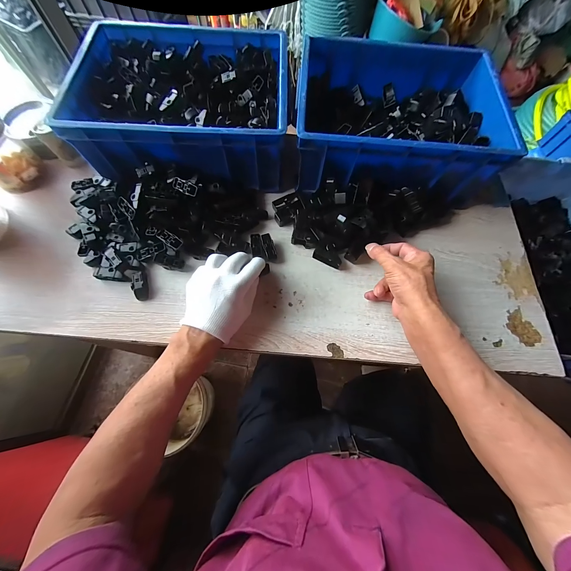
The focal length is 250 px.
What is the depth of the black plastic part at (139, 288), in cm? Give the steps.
Edge pixels: (137, 271), (142, 301)
Real span ~ 4.7 cm
Apparent span = sqrt((142 - 137)**2 + (301 - 271)**2) = 30 px
Distance from the camera = focal length * real span / apparent span = 250 * 4.7 / 30 = 39.2 cm
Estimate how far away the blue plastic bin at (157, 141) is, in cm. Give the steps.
Edge pixels: (47, 116), (287, 116)
Real span ~ 43.1 cm
Apparent span = 287 - 47 = 240 px
Distance from the camera = focal length * real span / apparent span = 250 * 43.1 / 240 = 44.9 cm
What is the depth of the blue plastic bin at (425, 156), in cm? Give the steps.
Edge pixels: (296, 124), (521, 134)
Real span ~ 40.9 cm
Apparent span = sqrt((521 - 296)**2 + (134 - 124)**2) = 225 px
Distance from the camera = focal length * real span / apparent span = 250 * 40.9 / 225 = 45.4 cm
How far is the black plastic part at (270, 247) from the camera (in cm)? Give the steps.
Edge pixels: (264, 233), (274, 261)
Real span ~ 4.9 cm
Apparent span = sqrt((274 - 264)**2 + (261 - 233)**2) = 30 px
Distance from the camera = focal length * real span / apparent span = 250 * 4.9 / 30 = 40.8 cm
